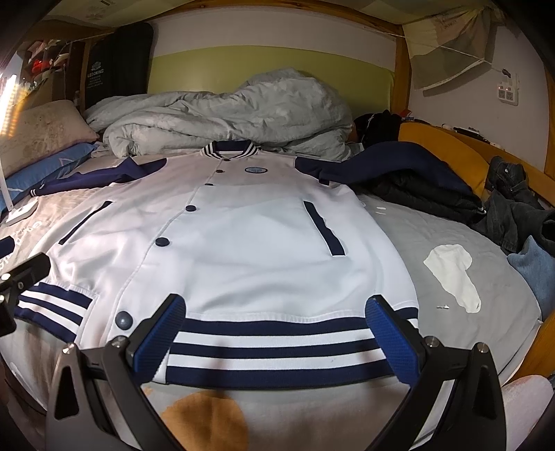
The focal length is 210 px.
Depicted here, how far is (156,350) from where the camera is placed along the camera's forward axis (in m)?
0.069

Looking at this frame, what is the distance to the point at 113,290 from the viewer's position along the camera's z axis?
16.6 centimetres

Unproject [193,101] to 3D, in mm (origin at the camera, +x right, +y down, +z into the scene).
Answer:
(-366, -591, 757)

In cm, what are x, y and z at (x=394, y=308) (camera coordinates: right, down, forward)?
(11.0, 6.8, 16.6)

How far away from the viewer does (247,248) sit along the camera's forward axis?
9.35 inches

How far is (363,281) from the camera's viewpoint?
20.1cm

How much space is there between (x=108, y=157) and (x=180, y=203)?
739 mm

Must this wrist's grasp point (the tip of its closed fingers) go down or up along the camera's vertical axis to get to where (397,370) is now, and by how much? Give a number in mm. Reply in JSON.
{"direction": "down", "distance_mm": 21}

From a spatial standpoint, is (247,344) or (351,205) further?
(351,205)

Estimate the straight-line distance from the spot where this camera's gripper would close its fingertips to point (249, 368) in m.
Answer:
0.065

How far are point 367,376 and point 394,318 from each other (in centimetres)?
8.5

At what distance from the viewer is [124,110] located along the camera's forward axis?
0.668m

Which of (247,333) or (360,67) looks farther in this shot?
(360,67)

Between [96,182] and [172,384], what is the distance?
0.591 metres

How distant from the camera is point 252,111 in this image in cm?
73.2

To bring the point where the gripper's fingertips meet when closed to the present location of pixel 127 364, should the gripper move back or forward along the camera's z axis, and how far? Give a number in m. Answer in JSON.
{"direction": "back", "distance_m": 0.077}

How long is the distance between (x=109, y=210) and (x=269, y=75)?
0.972m

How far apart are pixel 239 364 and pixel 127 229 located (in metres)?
0.252

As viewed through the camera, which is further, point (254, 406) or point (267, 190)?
point (267, 190)

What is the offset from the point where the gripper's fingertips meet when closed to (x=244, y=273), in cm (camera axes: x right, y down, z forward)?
(-3.2, 0.2, 7.5)

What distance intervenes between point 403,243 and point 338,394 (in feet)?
0.765

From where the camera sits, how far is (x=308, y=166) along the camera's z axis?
557 millimetres

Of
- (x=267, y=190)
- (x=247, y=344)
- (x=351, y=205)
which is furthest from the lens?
(x=267, y=190)

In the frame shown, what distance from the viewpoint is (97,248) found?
0.217 meters

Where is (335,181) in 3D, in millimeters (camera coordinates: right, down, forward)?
(130, -116, 442)

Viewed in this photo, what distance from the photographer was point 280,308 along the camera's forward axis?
176mm

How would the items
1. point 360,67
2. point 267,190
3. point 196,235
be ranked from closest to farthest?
point 196,235
point 267,190
point 360,67
